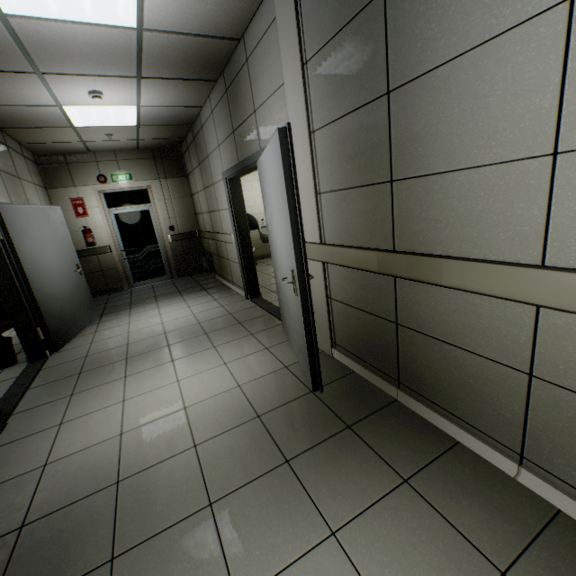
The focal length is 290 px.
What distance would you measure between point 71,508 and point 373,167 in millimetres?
2852

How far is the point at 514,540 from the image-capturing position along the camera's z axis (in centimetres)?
130

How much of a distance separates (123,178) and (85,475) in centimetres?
687

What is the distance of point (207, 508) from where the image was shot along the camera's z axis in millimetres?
1636

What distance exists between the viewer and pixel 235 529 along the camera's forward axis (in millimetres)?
1505

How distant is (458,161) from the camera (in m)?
1.42

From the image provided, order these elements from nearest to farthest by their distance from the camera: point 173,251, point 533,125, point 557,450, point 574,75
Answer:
point 574,75 → point 533,125 → point 557,450 → point 173,251

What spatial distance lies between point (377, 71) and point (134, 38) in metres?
2.54

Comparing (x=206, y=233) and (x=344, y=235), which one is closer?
(x=344, y=235)

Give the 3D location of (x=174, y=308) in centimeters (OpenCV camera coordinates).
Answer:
(-213, 38, 538)

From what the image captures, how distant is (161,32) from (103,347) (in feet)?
12.4

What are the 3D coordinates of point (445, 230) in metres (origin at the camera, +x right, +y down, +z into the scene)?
(0.86, -0.31, 1.58)

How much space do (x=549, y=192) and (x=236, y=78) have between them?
3522 millimetres

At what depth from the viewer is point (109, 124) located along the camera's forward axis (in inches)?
197

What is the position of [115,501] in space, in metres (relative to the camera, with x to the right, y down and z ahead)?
(-1.05, 1.30, 1.75)

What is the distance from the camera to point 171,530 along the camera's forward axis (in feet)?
5.07

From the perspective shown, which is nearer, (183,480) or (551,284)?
(551,284)

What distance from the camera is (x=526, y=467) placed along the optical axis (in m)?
1.50

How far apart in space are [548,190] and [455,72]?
0.69 m

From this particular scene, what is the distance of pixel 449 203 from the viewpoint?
151 centimetres

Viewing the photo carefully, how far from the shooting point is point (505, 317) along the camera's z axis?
1410 mm

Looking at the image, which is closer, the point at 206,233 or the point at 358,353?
the point at 358,353

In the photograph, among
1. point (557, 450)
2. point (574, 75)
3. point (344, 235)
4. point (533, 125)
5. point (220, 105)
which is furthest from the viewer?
point (220, 105)
